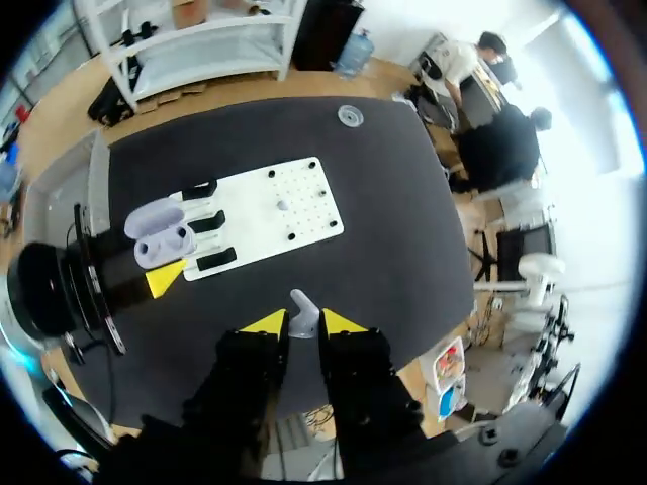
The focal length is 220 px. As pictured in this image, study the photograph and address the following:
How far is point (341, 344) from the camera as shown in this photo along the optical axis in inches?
3.18

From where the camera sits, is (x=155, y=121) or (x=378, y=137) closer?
(x=378, y=137)

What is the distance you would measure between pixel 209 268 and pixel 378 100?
0.587 metres

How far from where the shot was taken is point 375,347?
7.7 cm

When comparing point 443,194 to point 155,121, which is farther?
point 155,121

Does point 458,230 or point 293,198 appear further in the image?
point 458,230

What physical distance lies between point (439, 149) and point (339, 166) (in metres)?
1.756

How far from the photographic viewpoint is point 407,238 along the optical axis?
0.438 metres

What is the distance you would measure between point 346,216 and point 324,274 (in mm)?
118

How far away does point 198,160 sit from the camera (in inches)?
13.82

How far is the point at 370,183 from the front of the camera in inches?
17.06

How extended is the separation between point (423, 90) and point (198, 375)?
2.039m

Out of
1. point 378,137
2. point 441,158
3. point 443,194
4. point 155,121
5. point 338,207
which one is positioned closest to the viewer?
point 338,207

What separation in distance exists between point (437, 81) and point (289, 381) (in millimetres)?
1796

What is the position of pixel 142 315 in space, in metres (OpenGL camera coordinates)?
(-0.311, -0.147, -0.281)

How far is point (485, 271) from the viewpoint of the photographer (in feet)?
4.407

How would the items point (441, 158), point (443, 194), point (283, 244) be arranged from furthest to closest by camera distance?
point (441, 158)
point (443, 194)
point (283, 244)

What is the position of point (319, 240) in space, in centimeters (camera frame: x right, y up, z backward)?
(1.6, -0.9, -38.6)

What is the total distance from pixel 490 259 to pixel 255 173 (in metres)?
1.877

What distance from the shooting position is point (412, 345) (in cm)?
40.7

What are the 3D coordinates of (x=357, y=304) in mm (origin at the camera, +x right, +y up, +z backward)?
(88, -131, -387)

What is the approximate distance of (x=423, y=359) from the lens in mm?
1083

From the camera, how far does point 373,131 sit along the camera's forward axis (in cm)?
46.2
